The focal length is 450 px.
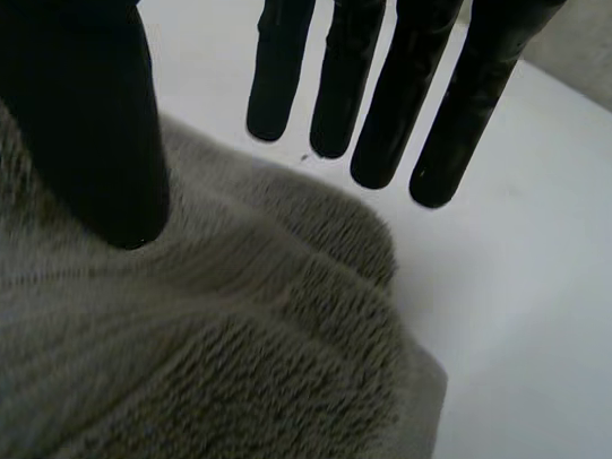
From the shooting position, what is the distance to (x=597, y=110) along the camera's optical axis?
52.4 cm

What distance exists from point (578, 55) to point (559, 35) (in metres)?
0.035

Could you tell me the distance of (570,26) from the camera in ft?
1.781

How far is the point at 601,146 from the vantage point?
1.430ft

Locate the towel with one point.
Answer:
(210,371)

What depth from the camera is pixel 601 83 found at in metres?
0.538

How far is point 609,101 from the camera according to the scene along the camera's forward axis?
0.539 m

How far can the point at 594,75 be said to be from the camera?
54.1 centimetres

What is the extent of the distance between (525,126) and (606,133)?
131 mm

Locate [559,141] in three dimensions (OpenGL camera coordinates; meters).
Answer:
(0.228, 0.079, -0.408)

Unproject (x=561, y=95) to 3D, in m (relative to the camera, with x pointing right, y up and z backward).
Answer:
(0.294, 0.155, -0.520)

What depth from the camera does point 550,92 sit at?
517 mm

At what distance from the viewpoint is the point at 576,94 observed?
21.38 inches
